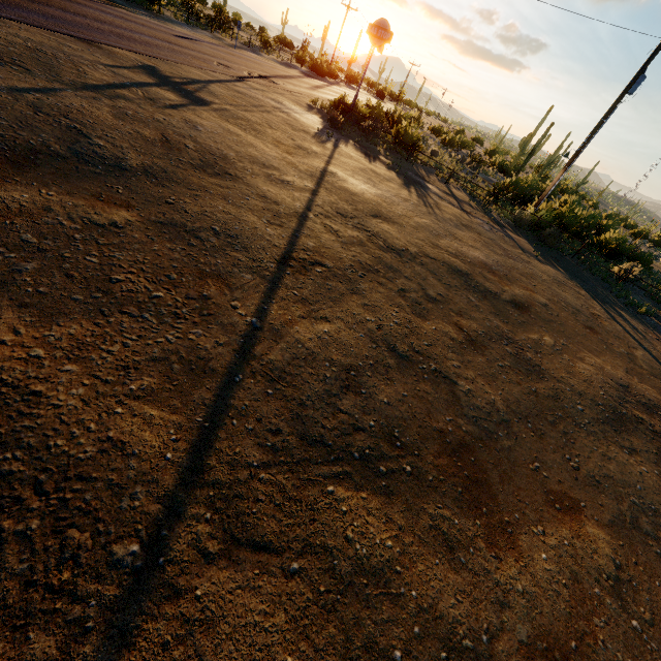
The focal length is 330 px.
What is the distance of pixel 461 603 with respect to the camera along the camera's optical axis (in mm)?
2662

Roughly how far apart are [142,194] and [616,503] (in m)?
8.01

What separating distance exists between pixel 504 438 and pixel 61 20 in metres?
16.3

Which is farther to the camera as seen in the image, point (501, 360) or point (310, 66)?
point (310, 66)

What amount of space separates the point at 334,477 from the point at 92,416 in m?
2.07

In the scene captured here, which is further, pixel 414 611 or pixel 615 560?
pixel 615 560

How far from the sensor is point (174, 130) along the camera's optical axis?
7.30 meters

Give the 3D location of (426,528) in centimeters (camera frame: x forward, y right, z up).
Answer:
(304, 88, -182)

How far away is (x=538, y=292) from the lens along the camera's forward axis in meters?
9.77

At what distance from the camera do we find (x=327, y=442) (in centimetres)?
328

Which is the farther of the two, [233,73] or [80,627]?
[233,73]

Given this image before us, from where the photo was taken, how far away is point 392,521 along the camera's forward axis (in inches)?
116

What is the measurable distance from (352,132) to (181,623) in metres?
20.1

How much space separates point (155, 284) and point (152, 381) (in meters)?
1.42

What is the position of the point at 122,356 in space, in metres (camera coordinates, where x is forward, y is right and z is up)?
(3.06, -1.93, -0.24)

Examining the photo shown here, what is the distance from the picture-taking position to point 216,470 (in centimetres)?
267

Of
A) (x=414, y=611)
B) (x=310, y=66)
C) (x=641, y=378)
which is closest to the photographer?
(x=414, y=611)

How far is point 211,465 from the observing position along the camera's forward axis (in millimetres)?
2691

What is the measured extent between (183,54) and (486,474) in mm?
18880

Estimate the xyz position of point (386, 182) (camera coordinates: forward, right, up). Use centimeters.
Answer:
(1221, 208, 548)

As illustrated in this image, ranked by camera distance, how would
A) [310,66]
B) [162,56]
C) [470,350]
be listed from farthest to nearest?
[310,66]
[162,56]
[470,350]

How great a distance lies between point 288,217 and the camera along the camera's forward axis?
260 inches

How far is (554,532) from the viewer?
3564 mm
